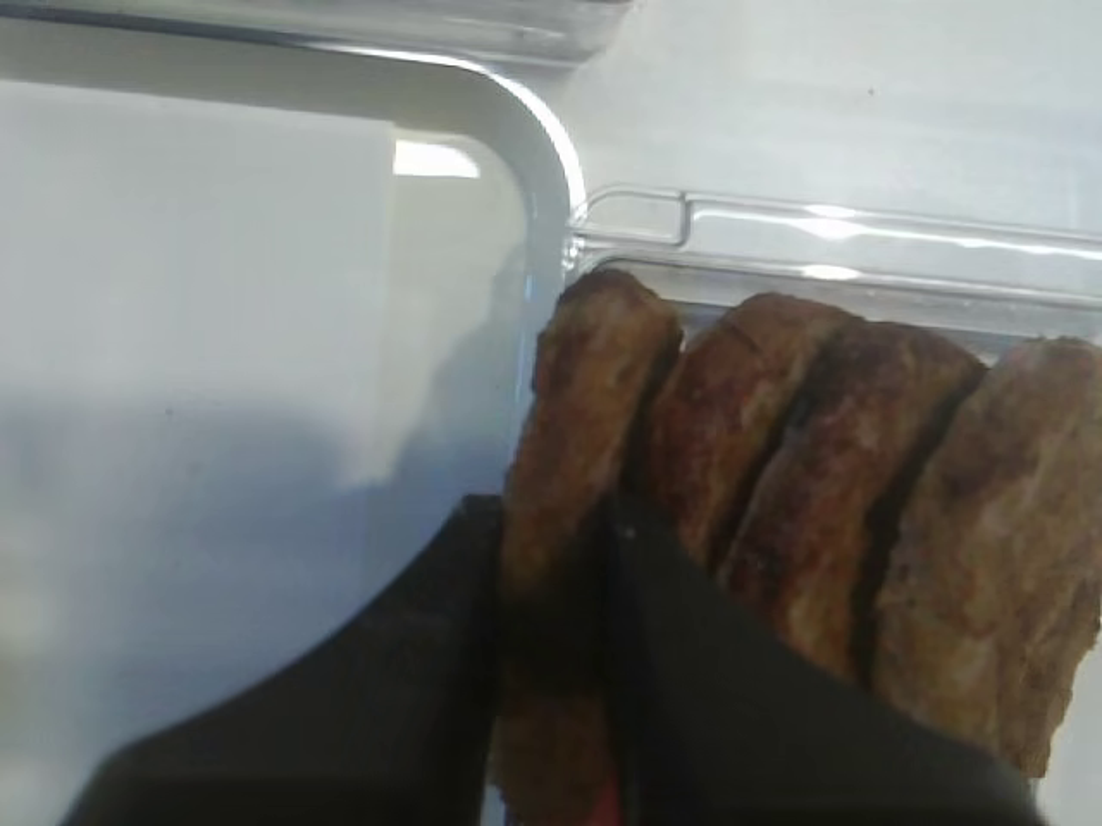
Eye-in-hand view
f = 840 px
how wide would u say the brown patty at (710, 434) is
I need it in centimeters.
Answer:
1.9 centimeters
